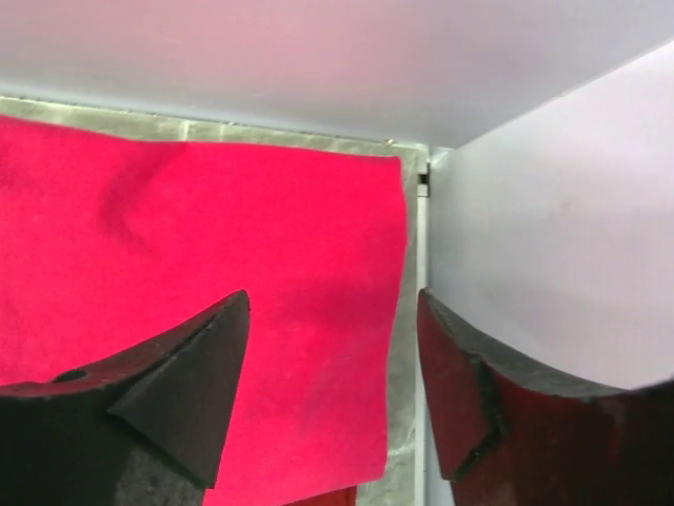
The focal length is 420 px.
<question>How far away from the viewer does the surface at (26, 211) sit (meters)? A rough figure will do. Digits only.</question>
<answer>0.19</answer>
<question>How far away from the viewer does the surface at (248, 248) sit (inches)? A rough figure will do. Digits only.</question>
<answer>8</answer>
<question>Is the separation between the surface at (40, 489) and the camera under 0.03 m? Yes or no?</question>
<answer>no</answer>
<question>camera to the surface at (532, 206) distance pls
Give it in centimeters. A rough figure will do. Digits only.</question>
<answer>24</answer>
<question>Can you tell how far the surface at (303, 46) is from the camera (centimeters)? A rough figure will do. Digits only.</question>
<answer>19</answer>
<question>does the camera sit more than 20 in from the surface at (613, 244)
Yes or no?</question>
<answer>no</answer>
